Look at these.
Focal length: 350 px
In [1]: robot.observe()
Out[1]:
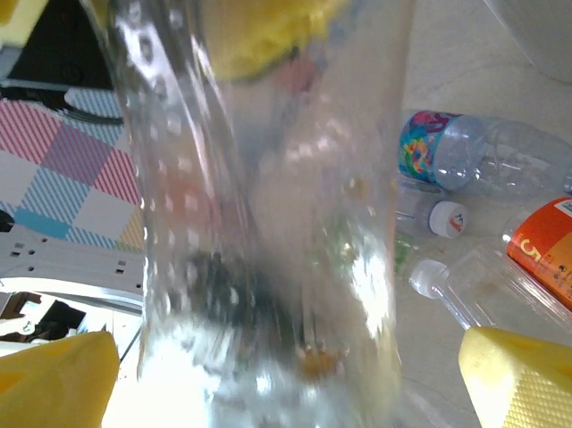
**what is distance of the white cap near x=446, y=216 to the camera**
~308 mm

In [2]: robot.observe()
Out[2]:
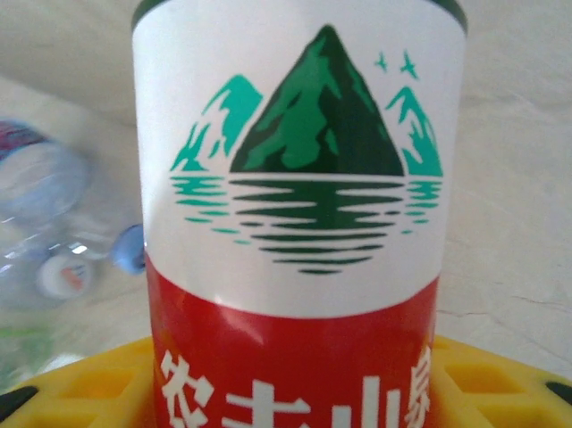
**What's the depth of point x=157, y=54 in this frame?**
~47 mm

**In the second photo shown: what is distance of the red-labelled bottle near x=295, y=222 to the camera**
~42 mm

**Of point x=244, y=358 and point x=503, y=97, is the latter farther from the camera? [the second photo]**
yes

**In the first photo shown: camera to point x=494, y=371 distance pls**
~80 mm

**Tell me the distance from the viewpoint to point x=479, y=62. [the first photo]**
~398 mm

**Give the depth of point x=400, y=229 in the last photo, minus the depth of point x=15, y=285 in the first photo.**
-328 mm

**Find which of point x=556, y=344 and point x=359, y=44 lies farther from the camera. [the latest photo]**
point x=556, y=344

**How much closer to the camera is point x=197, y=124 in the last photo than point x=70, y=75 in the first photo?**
63 mm

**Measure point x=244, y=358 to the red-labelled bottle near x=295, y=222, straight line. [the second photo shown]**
~19 mm

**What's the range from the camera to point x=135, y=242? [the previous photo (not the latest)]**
~722 mm

